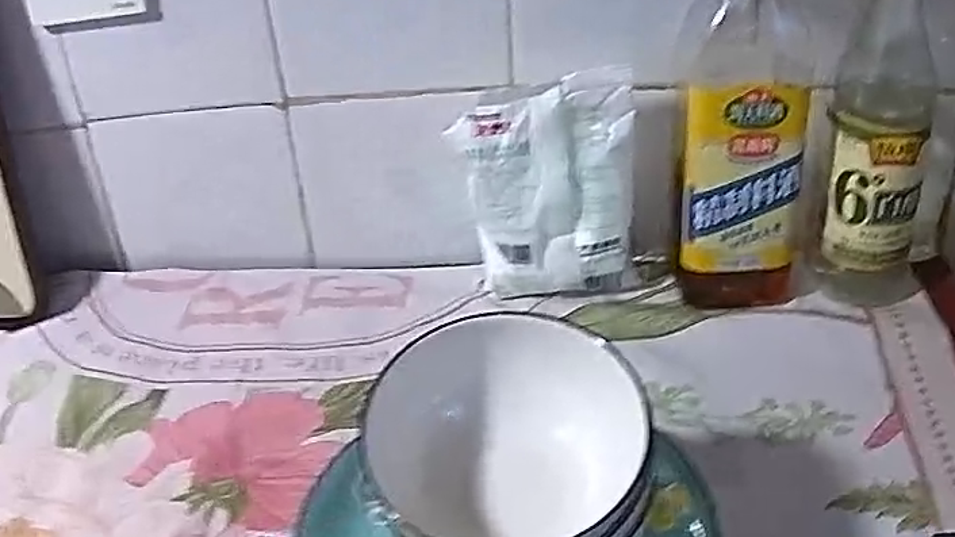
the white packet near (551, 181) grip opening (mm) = 100
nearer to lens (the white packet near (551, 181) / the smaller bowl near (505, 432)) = smaller bowl
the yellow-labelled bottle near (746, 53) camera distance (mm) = 559
